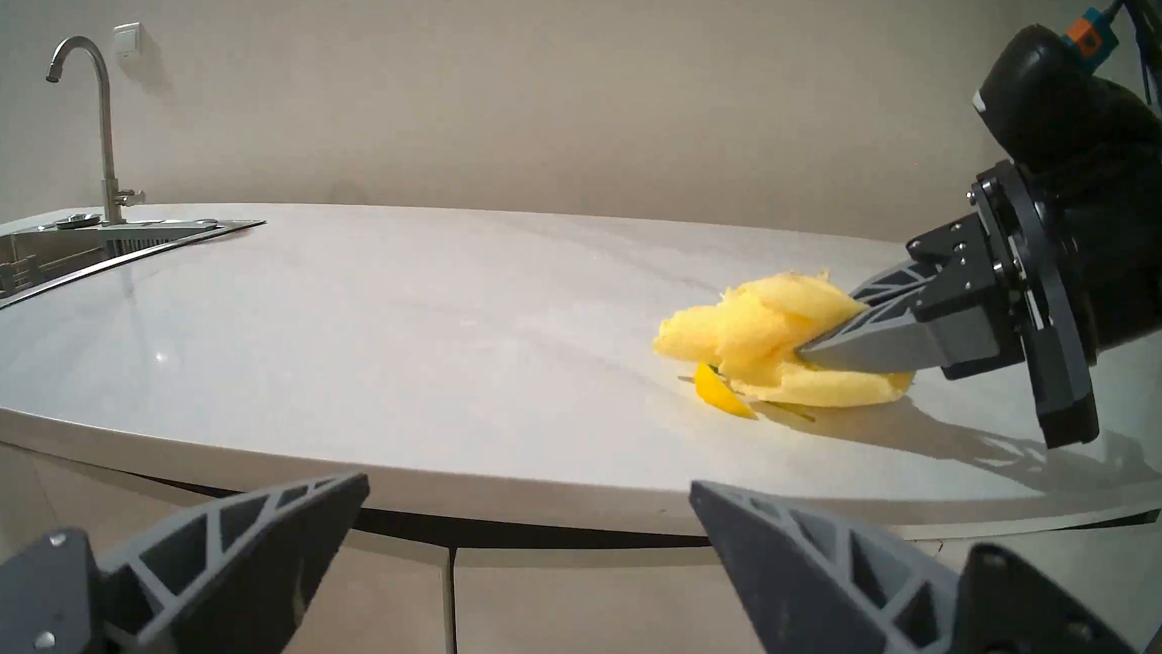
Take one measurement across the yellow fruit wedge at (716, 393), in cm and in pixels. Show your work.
Actual size ≈ 2.9 cm
Endpoints: (695, 371), (738, 416)
Size in the image = √((738 - 695)² + (416 - 371)²) = 62 px
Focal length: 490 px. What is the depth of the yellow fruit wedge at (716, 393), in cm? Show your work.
Distance from the camera = focal length · actual size / size in the image = 490 · 2.9 / 62 = 22.9 cm
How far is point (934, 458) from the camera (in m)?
0.190
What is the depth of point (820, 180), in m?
1.045
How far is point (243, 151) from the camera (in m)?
1.023
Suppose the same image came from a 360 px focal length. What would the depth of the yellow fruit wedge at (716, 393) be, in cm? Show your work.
Distance from the camera = focal length · actual size / size in the image = 360 · 2.9 / 62 = 16.8 cm
